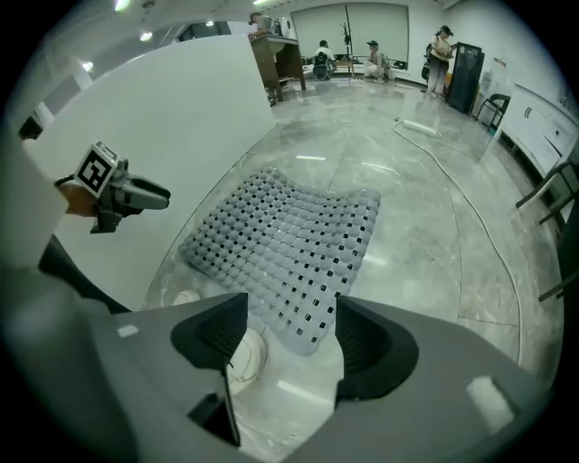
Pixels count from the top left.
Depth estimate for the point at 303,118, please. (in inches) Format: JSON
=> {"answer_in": 28.9}
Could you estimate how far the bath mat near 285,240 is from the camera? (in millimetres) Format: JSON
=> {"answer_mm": 322}
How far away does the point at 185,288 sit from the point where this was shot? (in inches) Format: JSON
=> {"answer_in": 12.5}
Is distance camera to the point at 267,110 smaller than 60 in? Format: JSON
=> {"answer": true}
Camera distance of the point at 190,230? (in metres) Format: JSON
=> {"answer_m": 0.431}
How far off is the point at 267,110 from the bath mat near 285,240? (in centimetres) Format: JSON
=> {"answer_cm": 79.2}
